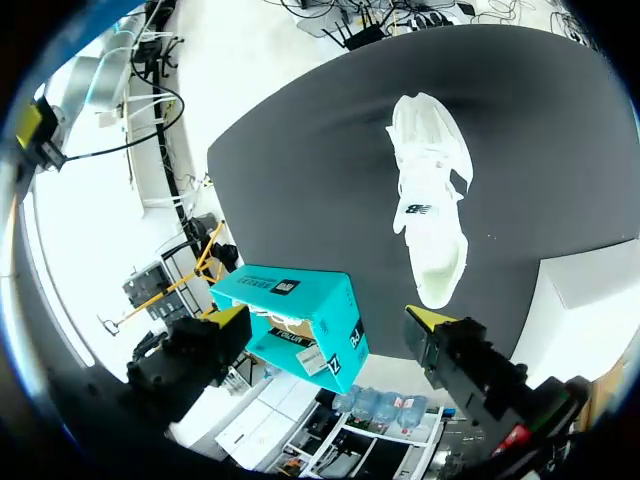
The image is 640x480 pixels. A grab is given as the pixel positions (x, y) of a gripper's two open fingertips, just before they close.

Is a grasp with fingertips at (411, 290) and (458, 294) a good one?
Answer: No

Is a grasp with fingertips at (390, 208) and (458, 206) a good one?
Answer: Yes

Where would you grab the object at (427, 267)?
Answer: [[387, 216], [461, 210]]

